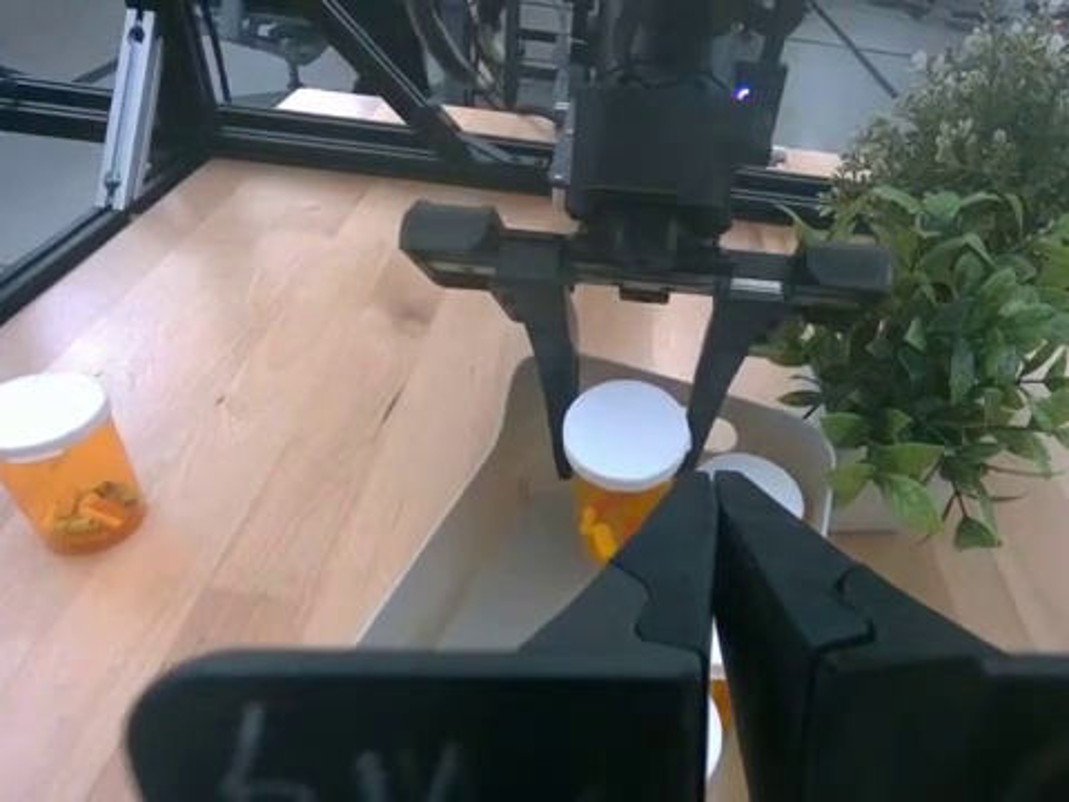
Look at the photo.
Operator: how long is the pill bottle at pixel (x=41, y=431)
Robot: I make the pill bottle at pixel (x=41, y=431) about 76 millimeters.
